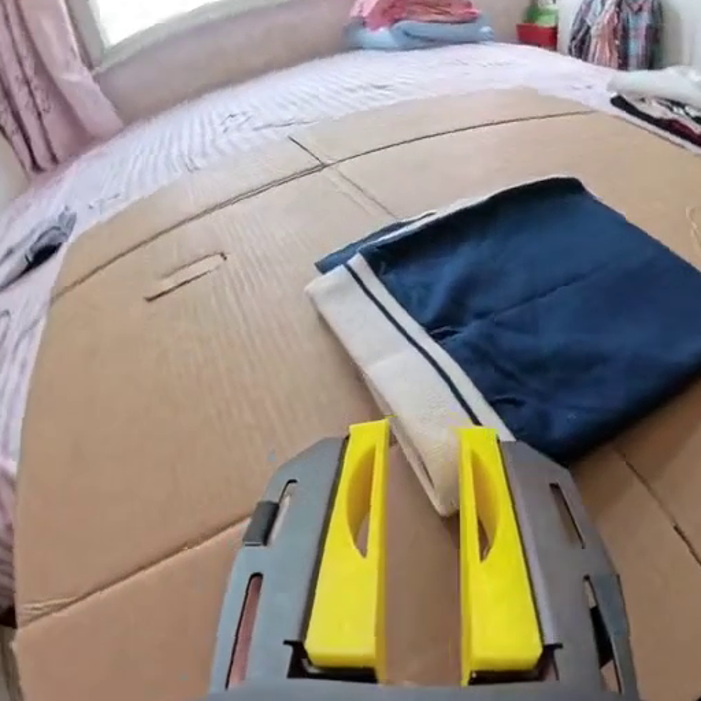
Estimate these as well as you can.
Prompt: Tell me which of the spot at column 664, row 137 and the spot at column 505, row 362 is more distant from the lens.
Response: spot at column 664, row 137

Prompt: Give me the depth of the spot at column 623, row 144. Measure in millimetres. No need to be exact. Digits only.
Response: 593

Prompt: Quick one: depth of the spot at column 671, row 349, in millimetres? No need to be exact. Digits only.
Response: 241

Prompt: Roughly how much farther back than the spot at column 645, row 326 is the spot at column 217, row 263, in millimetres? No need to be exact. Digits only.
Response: 230

